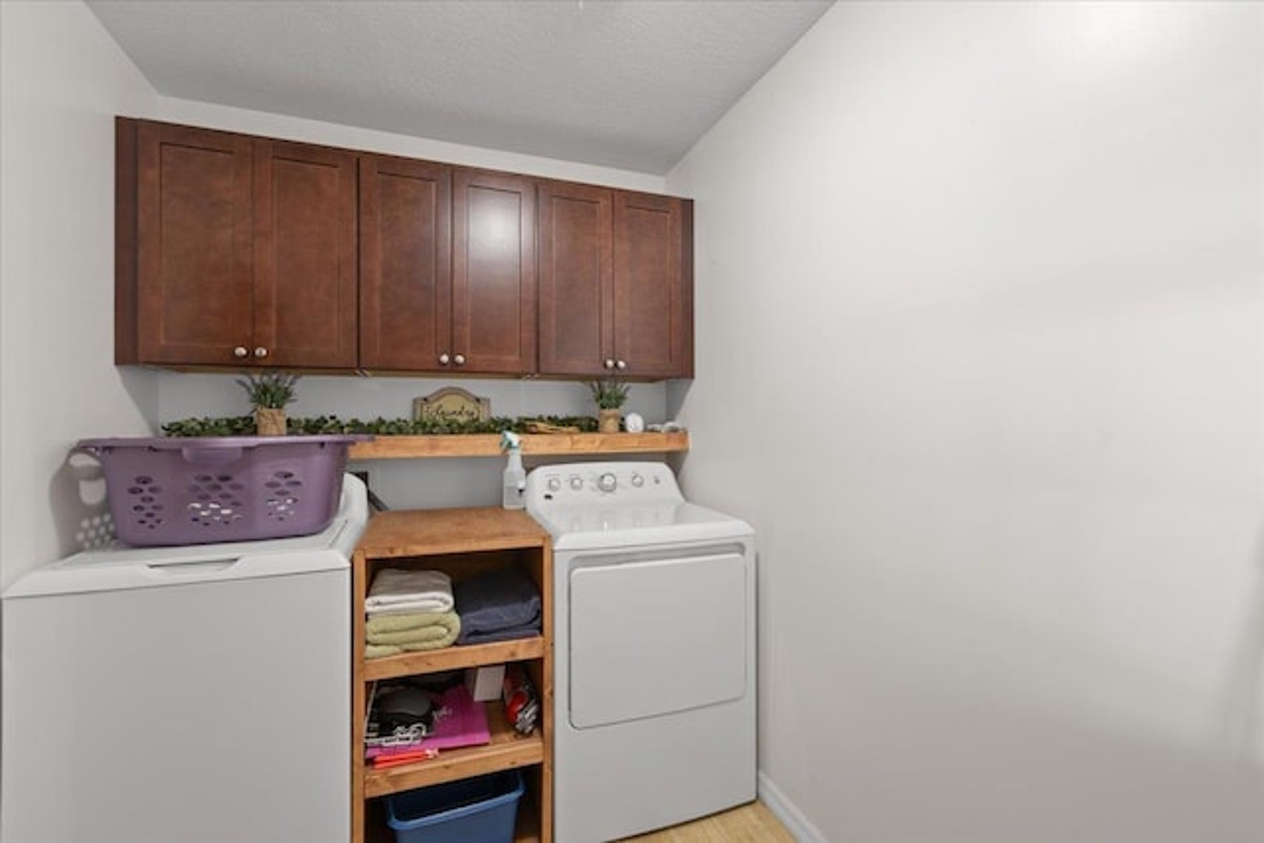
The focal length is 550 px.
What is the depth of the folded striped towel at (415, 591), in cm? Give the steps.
Opposite edges: (365, 599), (453, 597)
True size ≈ 25.9 cm
Apparent size = √((453 − 365)² + (599 − 597)²) = 88 px
Depth = focal length × true size ÷ apparent size = 550 × 25.9 ÷ 88 = 161.9 cm
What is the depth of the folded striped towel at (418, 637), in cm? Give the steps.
Opposite edges: (365, 637), (459, 631)
True size ≈ 26.9 cm
Apparent size = √((459 − 365)² + (637 − 631)²) = 94 px
Depth = focal length × true size ÷ apparent size = 550 × 26.9 ÷ 94 = 157.4 cm
